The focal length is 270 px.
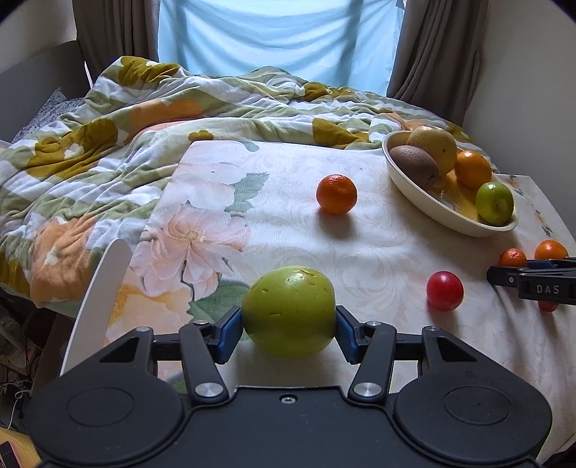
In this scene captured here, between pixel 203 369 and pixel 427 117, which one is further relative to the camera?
pixel 427 117

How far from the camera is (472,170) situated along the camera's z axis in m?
0.278

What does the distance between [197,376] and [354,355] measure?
62mm

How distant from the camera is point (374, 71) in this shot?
4.028ft

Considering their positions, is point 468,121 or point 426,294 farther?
point 468,121

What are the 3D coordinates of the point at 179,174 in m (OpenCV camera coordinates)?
(-0.116, -0.083, 0.263)

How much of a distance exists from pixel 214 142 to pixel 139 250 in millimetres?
187

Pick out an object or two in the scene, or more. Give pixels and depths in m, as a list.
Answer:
- mandarin [336, 195]: 0.227 m
- rumpled floral quilt [108, 144]: 0.639 m
- red tomato [444, 290]: 0.176 m
- green apple [288, 310]: 0.121 m

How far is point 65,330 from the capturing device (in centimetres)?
49.3

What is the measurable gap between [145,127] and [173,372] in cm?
77.6

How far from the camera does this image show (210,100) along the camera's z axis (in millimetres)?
719

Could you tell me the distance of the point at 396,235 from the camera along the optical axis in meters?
0.236

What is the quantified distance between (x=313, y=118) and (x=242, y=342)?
683mm

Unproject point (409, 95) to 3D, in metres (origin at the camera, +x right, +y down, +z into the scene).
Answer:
(0.655, -0.847, 1.168)

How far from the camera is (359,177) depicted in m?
0.291

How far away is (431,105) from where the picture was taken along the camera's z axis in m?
1.194

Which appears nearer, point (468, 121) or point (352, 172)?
point (352, 172)

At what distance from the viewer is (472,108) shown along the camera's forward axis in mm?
1029
